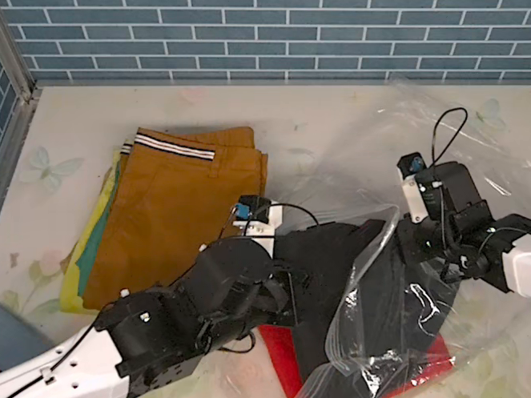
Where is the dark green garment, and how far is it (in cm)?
(85, 269), 87.7 cm
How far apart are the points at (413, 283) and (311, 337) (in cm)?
20.6
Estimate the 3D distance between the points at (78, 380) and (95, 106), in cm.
78.8
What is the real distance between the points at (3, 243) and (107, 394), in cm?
58.8
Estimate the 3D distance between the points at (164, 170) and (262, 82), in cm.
40.3
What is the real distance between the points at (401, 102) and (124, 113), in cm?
55.0
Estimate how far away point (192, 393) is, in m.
0.844
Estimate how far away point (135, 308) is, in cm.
54.7
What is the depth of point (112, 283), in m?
0.841
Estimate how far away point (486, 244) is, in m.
0.638
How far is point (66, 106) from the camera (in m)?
1.201
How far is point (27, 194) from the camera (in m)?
1.060
